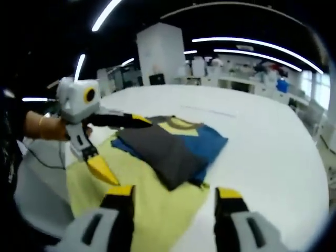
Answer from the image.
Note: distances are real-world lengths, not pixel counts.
So how far is the spot at (221,160) from the spot at (101,74)? No need to be exact.
5.73 m.
Camera-wise, the yellow panel at (157,209) or the spot at (101,74), which is closer?
The yellow panel at (157,209).
how far away is the spot at (221,160) from the camera in this shot
No need to be exact.
0.22 m.
What's the extra depth of the spot at (149,46) beyond the spot at (89,115)? No need to be exact.
2.04 m.
